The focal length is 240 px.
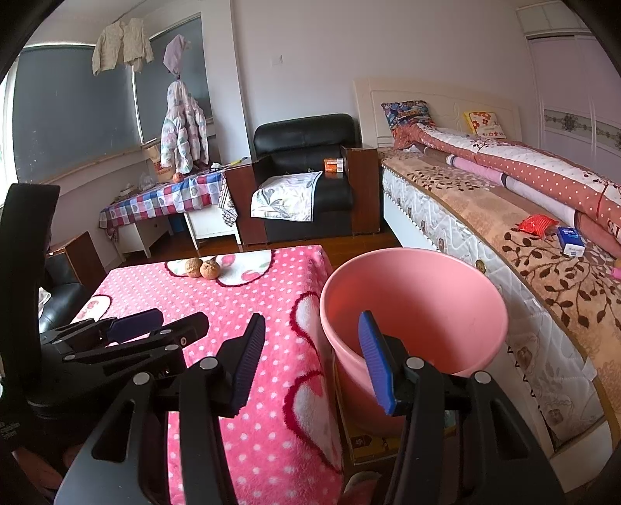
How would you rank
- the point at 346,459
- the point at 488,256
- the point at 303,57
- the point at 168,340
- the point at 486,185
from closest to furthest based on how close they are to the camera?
the point at 168,340 → the point at 346,459 → the point at 488,256 → the point at 486,185 → the point at 303,57

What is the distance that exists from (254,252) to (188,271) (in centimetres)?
12.6

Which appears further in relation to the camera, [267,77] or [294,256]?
[267,77]

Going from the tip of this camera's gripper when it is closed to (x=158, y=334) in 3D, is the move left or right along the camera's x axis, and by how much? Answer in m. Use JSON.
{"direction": "left", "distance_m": 0.088}

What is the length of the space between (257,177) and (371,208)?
2.358 ft

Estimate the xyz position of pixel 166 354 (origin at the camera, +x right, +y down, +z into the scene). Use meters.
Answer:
(-0.065, 0.044, 0.086)

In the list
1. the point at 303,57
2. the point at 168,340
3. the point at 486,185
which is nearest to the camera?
the point at 168,340

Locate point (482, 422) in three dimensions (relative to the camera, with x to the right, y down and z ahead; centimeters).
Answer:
(5.1, 5.0, 4.4)

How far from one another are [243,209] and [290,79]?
121.6 centimetres

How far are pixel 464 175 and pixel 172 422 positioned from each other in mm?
1077

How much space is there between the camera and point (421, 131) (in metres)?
1.203

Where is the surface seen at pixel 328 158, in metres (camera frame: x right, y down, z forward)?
(0.122, -0.715, 1.646)

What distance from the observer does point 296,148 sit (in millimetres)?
1714

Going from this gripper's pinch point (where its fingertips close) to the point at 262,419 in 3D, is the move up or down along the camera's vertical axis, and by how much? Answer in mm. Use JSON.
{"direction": "down", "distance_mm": 110}

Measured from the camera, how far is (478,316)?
0.257 metres

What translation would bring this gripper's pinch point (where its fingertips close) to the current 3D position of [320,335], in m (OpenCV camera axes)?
(0.008, 0.055, 0.137)

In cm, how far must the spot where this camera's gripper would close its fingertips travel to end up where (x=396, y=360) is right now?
5.6

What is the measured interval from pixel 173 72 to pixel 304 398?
2.168 metres

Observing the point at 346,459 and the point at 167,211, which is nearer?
the point at 346,459

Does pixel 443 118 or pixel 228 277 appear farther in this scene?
pixel 443 118

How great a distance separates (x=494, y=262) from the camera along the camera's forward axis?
1.396 ft

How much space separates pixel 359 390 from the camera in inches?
9.05

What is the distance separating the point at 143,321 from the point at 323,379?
180mm

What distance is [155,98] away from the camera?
5.371 ft

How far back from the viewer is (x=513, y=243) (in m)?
0.356

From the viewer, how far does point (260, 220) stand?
147.5 centimetres

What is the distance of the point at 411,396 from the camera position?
65mm
